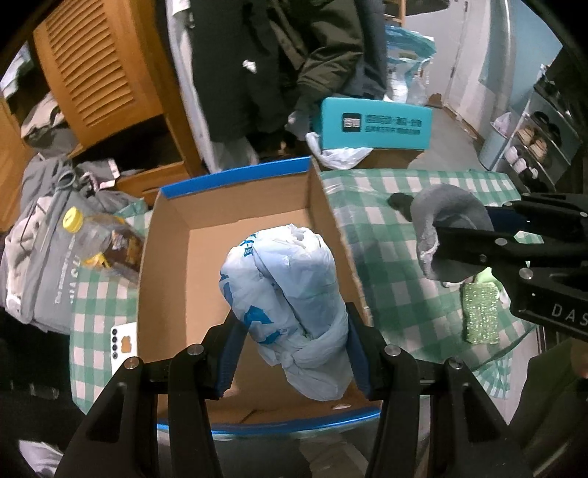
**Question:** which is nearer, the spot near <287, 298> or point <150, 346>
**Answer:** The spot near <287, 298>.

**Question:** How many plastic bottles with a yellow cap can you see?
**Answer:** Just one.

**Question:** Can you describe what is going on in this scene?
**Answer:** Black gripper fingers hold a crumpled white and blue plastic bag over a large open box on a table with a green and white checked cover, while another black robotic gripper reaches in from the right. Around the box are a bottle, a remote and other household items. Dark jackets hang behind the table beside slatted wooden doors, and shoes sit on a rack in the background.

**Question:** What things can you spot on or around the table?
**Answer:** There is a large open box, a crumpled white and blue plastic bag, a clear bottle, a white remote control, a teal box, a green bag-like item and some grey clothing.

